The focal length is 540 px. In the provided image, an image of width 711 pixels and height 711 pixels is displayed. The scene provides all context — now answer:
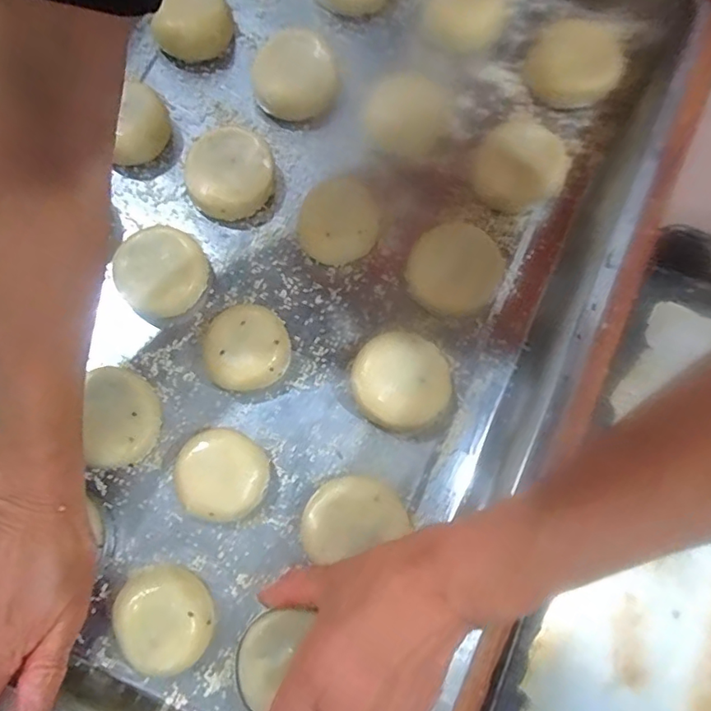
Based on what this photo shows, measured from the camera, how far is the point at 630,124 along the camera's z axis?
39.8 cm

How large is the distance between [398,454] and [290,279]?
13.7 cm

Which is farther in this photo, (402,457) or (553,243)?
(553,243)

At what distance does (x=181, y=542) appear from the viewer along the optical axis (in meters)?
0.313

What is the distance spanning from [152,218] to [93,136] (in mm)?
155

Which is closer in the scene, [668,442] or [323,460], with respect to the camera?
[668,442]

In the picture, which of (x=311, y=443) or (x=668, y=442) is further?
(x=311, y=443)

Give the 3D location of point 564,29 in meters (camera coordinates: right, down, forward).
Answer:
(0.150, -0.241, 0.436)

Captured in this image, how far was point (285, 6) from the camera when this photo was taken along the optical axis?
42.6 centimetres

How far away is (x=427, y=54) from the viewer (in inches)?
16.92

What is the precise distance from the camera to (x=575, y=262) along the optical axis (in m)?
0.372

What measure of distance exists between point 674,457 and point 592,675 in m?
0.287

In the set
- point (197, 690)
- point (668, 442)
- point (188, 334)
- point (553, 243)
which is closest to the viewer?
point (668, 442)

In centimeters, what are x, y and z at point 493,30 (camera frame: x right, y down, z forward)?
(10.0, -24.6, 44.0)

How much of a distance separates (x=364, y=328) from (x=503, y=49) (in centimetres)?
24.6

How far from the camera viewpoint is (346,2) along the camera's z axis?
42.8 centimetres

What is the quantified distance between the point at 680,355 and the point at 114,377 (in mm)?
440

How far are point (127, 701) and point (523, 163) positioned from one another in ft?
1.417

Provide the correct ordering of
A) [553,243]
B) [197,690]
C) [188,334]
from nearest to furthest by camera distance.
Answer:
[197,690]
[188,334]
[553,243]

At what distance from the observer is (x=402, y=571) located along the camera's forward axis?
24.9 centimetres

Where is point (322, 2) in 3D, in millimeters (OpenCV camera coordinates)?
(-29, -267, 422)

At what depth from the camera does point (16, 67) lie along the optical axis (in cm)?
18.3

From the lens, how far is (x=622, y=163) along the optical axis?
0.386 m
